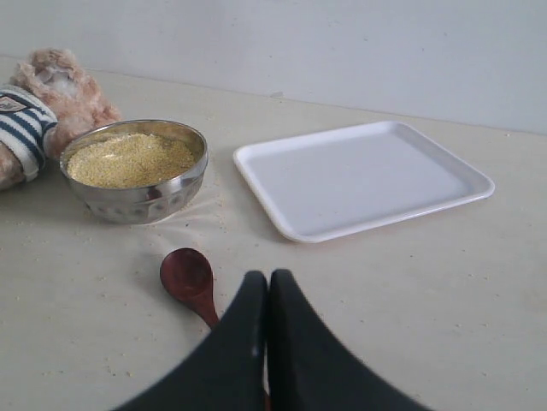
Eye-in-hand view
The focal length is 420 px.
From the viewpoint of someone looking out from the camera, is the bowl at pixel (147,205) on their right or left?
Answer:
left
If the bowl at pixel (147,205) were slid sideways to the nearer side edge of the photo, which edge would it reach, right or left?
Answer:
left
